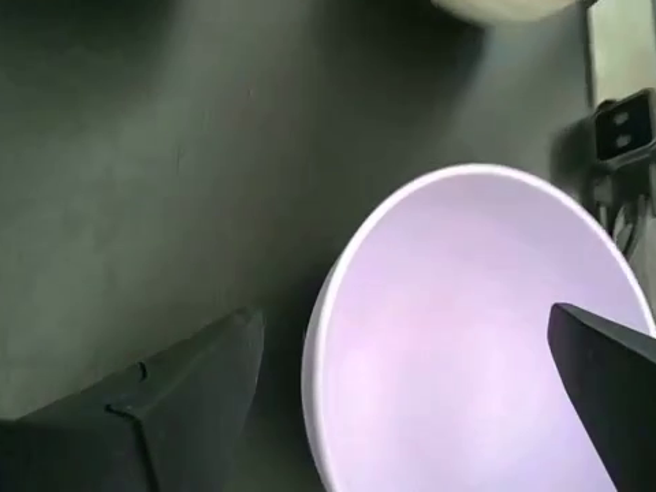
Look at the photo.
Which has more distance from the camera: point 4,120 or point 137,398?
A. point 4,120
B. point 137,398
A
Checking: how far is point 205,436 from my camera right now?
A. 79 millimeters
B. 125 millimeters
A
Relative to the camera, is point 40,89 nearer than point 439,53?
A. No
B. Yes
B
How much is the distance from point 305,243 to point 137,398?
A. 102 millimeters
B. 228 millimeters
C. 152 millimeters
C
